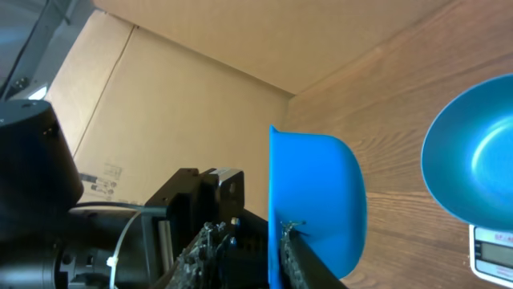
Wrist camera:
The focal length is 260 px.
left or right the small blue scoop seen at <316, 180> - right
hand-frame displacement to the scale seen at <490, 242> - right by 29.0 cm, down by 17.1 cm, forward by 16.9 cm
